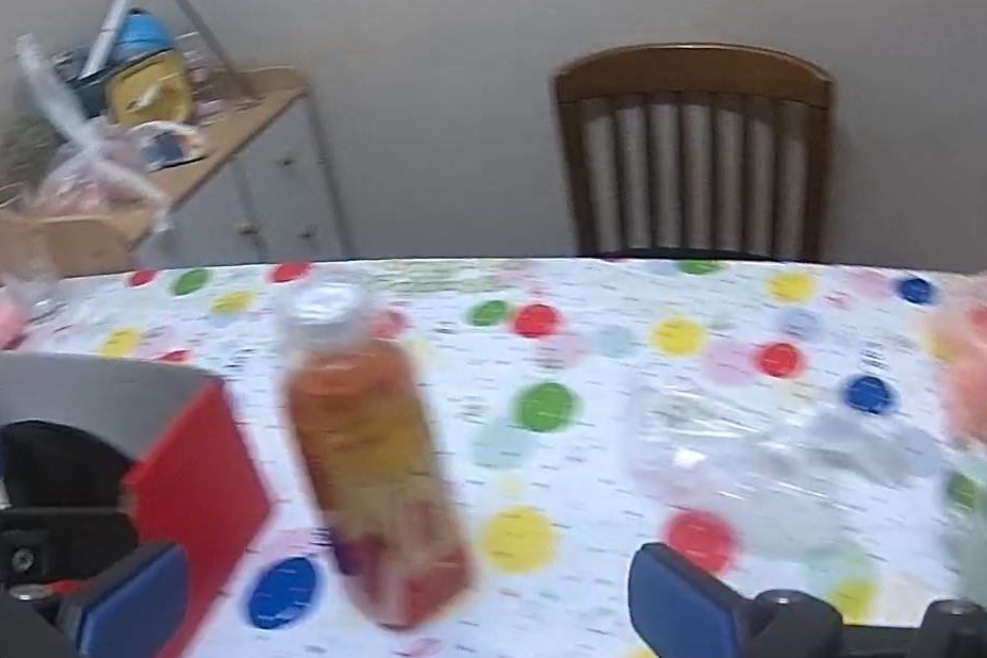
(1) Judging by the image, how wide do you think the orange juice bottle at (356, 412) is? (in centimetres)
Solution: ~5.7 cm
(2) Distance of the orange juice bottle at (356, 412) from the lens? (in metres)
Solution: ~0.329 m
